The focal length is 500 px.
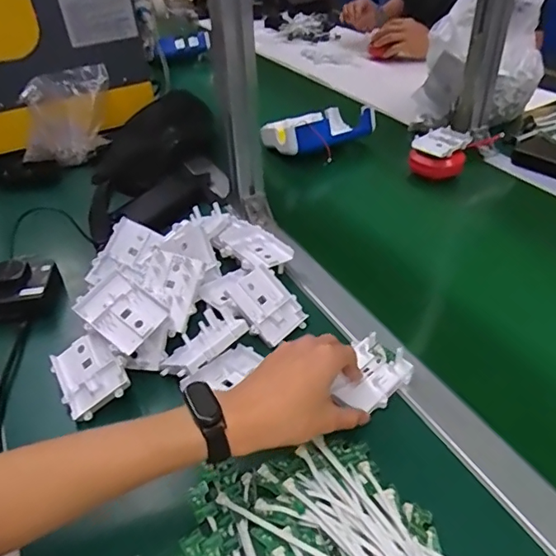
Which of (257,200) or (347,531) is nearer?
(347,531)

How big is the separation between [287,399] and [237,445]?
5.1 cm

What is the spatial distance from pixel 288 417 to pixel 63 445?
16.2cm

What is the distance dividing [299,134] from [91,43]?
396 mm

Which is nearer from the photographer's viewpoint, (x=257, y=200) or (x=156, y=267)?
(x=156, y=267)

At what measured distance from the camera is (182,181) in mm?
829

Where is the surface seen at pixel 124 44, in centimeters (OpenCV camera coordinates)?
(-27.3, -41.6, 88.6)

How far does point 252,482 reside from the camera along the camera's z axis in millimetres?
412

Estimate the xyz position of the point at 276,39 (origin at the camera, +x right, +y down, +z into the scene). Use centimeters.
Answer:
(-0.3, -66.4, 138.6)

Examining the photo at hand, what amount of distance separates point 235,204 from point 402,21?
777mm

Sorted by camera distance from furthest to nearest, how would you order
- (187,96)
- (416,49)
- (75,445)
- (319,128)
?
1. (416,49)
2. (187,96)
3. (319,128)
4. (75,445)

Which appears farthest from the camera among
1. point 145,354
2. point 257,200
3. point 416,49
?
point 416,49

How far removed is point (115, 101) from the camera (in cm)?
90.3

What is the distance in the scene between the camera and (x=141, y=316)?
0.497 m

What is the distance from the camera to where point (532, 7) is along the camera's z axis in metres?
0.842

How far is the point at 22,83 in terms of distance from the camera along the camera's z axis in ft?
2.819

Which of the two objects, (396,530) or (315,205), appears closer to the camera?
(396,530)

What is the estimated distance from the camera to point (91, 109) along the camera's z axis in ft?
2.919

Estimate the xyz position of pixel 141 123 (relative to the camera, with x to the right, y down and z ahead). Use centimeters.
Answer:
(-24.5, -27.8, 89.6)

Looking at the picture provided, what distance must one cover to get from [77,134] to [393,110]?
79.3 centimetres

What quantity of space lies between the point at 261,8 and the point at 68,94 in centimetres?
88.4

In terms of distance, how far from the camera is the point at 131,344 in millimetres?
481

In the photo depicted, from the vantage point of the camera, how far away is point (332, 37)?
1.438 meters
